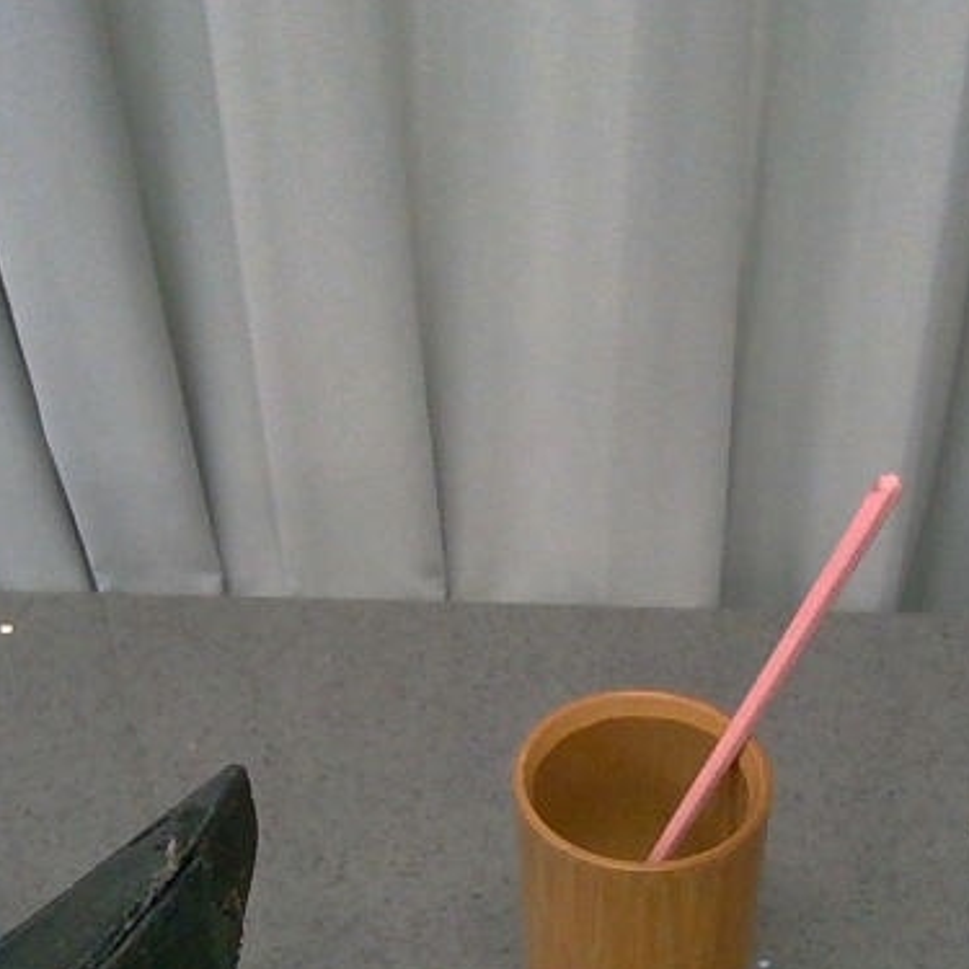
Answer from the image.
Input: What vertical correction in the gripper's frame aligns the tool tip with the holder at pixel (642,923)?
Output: Move 17.2 centimetres down.
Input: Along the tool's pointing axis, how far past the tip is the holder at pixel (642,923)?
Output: Estimated 13.1 centimetres.
